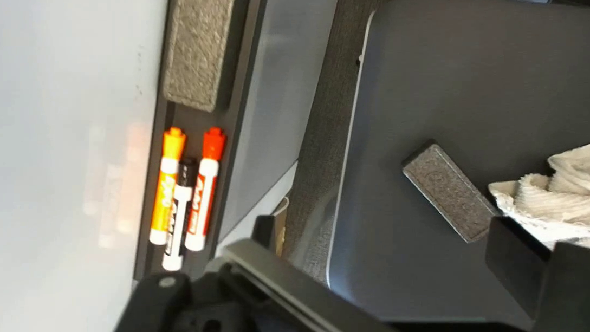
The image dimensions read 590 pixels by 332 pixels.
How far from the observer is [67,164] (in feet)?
0.915

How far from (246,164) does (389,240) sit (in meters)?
0.353

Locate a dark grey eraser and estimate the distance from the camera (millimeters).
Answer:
(449,190), 451 millimeters

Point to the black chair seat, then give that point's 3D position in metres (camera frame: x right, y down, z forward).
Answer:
[419, 84], at (0.148, -0.096, 0.469)

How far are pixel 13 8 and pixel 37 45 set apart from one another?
23 millimetres

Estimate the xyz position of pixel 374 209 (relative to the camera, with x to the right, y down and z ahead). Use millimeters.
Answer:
(105, 57, 520)

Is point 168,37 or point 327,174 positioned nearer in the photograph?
point 168,37

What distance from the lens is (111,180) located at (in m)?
0.338

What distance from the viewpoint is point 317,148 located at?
4.491ft

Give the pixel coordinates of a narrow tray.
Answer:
(192, 116)

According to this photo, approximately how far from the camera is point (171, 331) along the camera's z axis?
88 millimetres

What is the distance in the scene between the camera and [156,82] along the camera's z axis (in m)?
0.358

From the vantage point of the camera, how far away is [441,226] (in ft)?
1.643

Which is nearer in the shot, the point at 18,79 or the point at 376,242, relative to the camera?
the point at 18,79

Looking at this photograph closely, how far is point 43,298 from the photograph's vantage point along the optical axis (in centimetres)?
29.9

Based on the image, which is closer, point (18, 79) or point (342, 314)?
point (342, 314)

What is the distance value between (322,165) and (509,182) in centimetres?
93.2

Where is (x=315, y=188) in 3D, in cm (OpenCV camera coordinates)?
(7.2, 7.9, 140.4)

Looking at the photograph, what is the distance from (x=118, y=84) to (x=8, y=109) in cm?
9.3

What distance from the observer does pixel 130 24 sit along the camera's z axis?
301 mm
